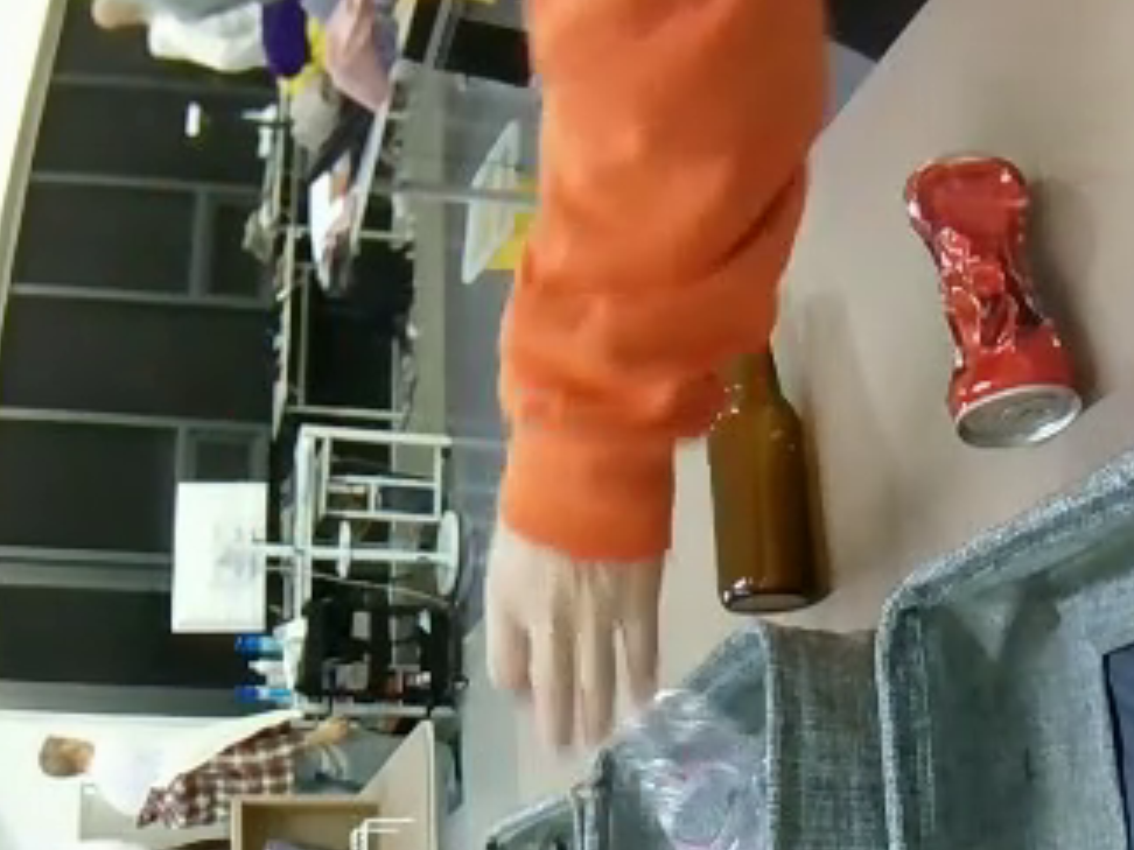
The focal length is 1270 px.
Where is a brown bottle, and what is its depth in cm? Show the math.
Pixel: (761, 480)
Edges: (713, 489), (807, 476)
Size in pixels = sqrt((807 - 713)**2 + (489 - 476)**2) = 95 px
Real size ~ 5.2 cm
Distance = focal length * real size / size in pixels = 1270 * 5.2 / 95 = 69.5 cm
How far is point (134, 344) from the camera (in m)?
5.86
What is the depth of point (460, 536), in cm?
452.4
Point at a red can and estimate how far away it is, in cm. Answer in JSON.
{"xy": [1016, 400], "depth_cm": 46.8}
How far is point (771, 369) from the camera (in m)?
0.72
